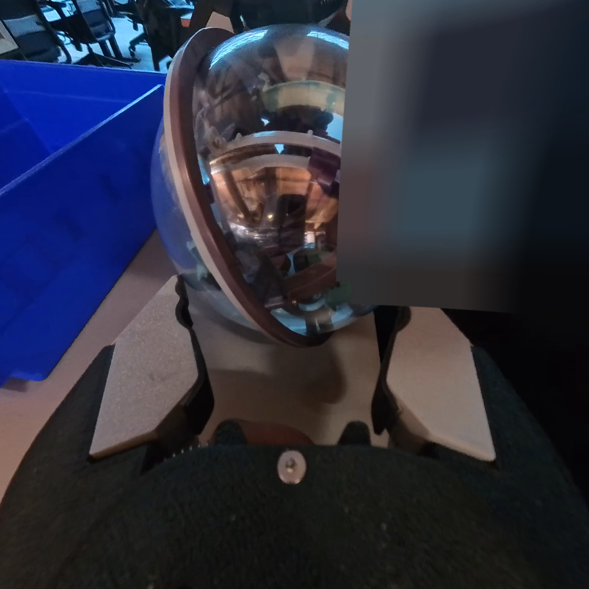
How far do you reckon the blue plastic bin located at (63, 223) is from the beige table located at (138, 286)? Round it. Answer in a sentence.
They're about 7 centimeters apart.

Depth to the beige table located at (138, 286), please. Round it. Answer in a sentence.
I'd say 22 centimeters.

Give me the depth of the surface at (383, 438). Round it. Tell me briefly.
Roughly 15 centimeters.

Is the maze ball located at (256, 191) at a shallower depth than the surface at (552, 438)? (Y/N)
Y

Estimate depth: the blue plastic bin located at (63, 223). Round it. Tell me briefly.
Roughly 16 centimeters.

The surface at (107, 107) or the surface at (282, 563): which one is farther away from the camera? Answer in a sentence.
That's the surface at (107, 107).

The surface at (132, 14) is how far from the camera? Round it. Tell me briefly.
Approximately 342 centimeters.

